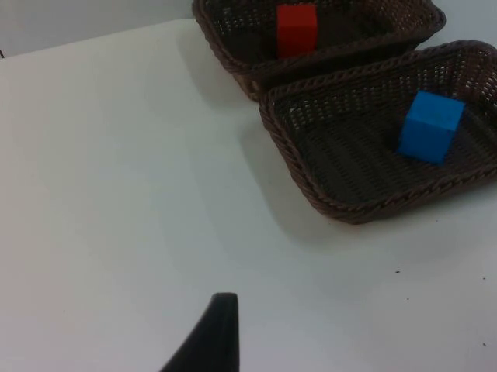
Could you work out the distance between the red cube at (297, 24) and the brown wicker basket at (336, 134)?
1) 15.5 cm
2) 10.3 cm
1) 15.5 cm
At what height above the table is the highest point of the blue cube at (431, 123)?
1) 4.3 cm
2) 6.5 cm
2) 6.5 cm
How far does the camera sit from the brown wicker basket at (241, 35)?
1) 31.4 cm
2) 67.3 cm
2) 67.3 cm
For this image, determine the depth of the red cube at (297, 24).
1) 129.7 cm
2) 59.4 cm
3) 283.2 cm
2) 59.4 cm
